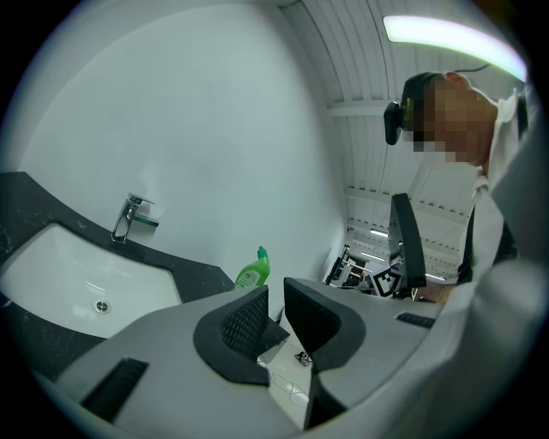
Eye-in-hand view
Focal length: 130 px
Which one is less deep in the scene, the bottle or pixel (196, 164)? the bottle
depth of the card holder card holder not visible
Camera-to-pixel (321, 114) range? 1.117 m
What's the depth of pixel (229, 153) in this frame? 0.571 m
